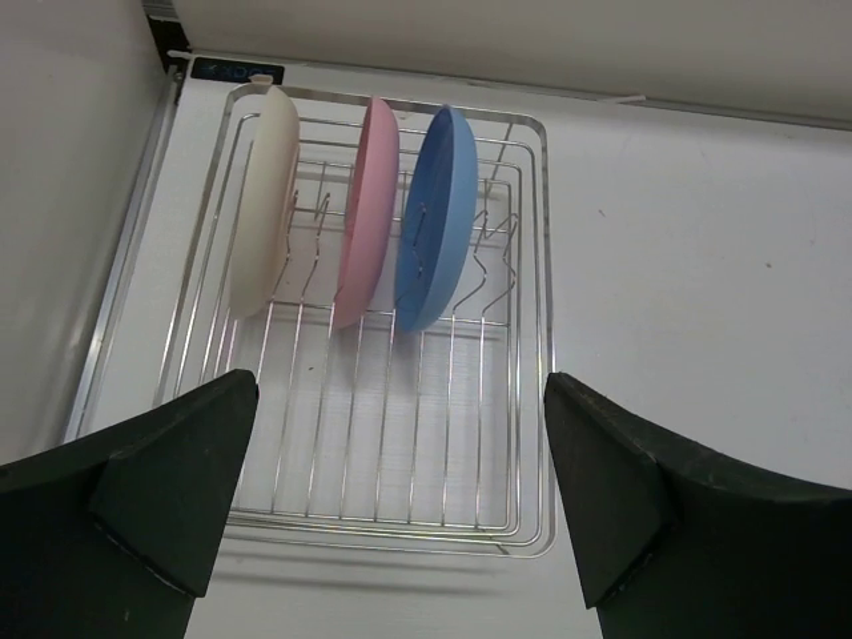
1. What advance is still needed to bring the fingertips level with the pink plate at (370, 193), in inches? Answer in a sentence.
That'd be 8.6 inches.
2. Camera view: the blue plate at (442, 196) left or right of the gripper? Answer in a sentence.
I'm going with right.
3. Which way should the end effector shift to line up with the pink plate at (370, 193), left or right? Tell me briefly.
Hmm, left.
4. By how much should the gripper move forward to bring its tips level with the dish rack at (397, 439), in inches? Tell me briefly.
Close to 5.9 inches.
5. Determine the axial distance between the fingertips and the blue plate at (442, 196). Answer in inches. Answer in a sentence.
It's 9.4 inches.
